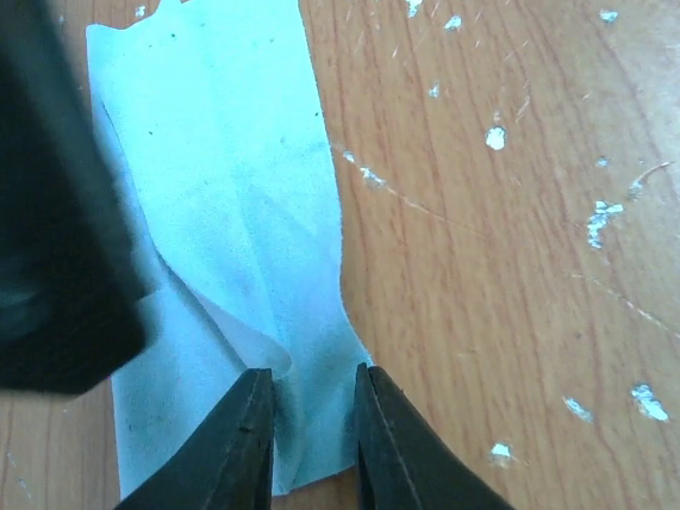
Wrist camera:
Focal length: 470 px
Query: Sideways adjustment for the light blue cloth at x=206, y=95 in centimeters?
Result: 3.0 cm to the left.
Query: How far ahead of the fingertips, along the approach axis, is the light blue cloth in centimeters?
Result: 5.9 cm.
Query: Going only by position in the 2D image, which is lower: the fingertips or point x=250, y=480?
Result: Point x=250, y=480.
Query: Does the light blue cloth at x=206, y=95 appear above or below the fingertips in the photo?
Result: Above.
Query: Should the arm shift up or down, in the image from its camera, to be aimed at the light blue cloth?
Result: Up.
